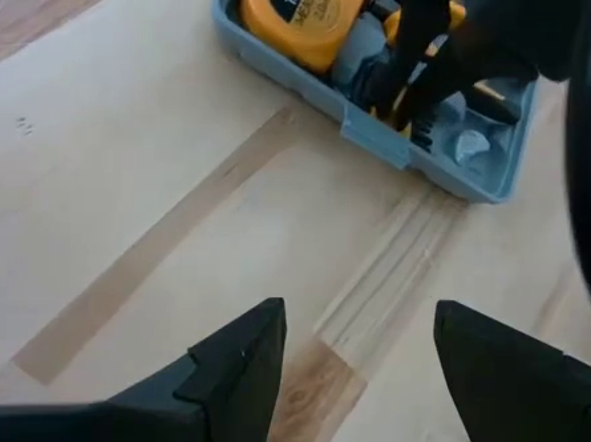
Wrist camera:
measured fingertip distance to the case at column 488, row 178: 8.1 inches
